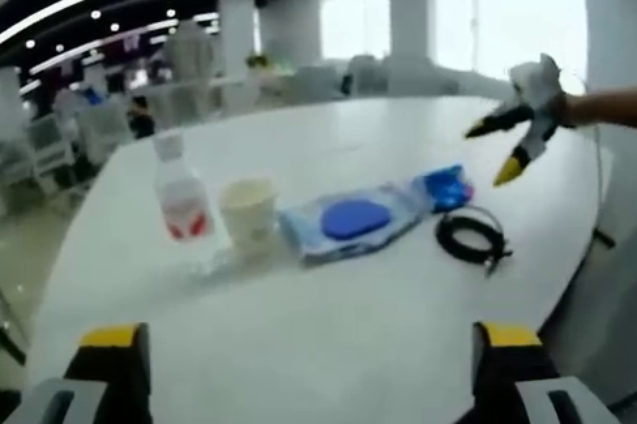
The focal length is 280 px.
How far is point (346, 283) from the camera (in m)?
0.309
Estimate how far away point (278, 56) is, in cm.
536.9
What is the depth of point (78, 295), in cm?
27.7
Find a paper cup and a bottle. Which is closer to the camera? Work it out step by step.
Paper cup: at (248, 198), depth ≈ 31.7 cm
Bottle: at (182, 191), depth ≈ 26.7 cm
Compare the depths: 26.7 < 31.7
Answer: bottle
